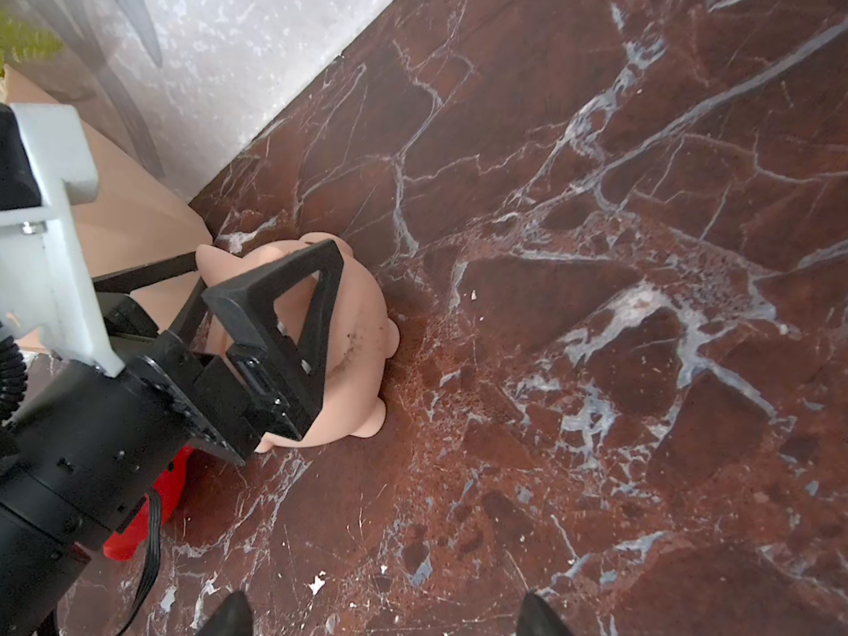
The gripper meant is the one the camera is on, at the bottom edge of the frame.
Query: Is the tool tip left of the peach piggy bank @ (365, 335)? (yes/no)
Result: no
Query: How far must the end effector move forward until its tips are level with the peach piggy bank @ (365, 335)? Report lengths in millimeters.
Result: 165
